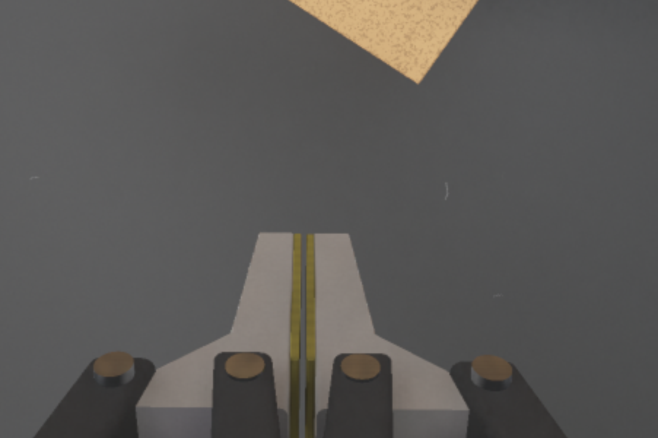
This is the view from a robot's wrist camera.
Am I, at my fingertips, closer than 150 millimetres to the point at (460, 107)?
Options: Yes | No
No
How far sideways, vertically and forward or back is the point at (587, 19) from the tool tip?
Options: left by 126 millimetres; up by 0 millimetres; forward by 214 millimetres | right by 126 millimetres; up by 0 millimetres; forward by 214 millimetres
right by 126 millimetres; up by 0 millimetres; forward by 214 millimetres
